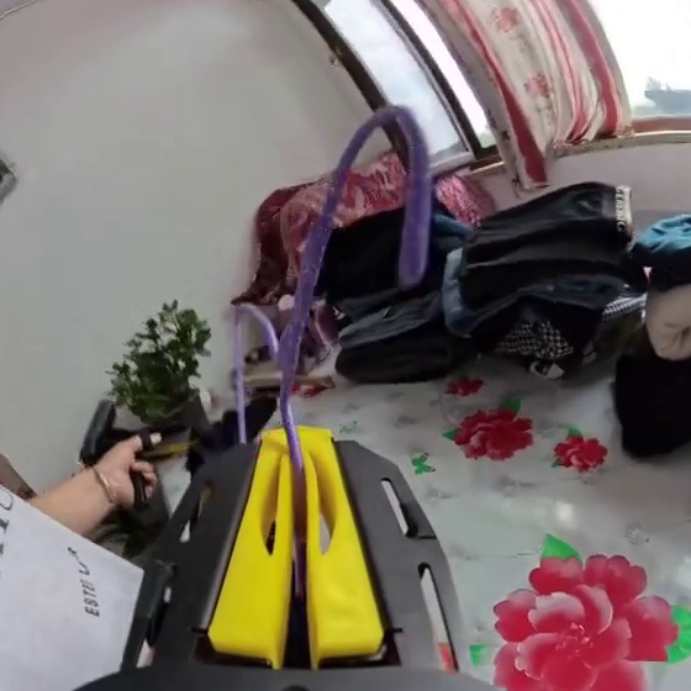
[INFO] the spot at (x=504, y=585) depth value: 12.8 inches
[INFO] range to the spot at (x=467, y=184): 68.6 inches
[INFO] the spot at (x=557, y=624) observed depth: 10.1 inches
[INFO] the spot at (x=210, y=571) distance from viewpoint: 2.2 inches
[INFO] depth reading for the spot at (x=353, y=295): 37.0 inches
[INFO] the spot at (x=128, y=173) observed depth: 53.0 inches
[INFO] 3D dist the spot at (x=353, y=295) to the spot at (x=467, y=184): 49.0 inches
